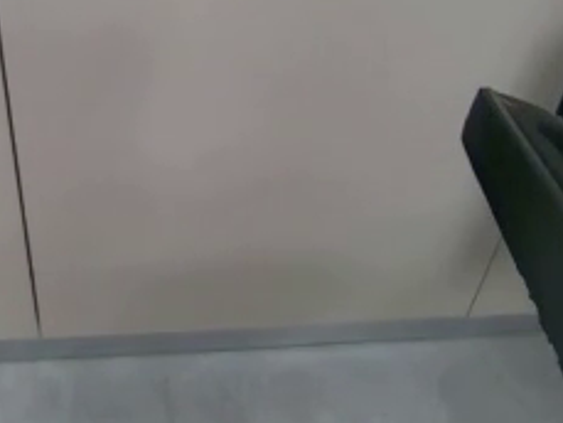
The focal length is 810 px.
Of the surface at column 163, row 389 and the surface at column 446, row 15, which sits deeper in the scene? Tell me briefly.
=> I think the surface at column 163, row 389.
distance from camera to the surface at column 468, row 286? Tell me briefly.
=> I'd estimate 78.0 centimetres.
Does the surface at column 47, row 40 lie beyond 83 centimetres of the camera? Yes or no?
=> no
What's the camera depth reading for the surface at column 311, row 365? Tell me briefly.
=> About 85.8 centimetres.
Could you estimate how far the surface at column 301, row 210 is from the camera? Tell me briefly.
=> That's 65.8 centimetres.
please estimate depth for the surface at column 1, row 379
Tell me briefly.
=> 77.1 centimetres from the camera.
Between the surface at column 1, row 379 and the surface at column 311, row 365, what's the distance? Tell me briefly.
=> ~31.6 centimetres
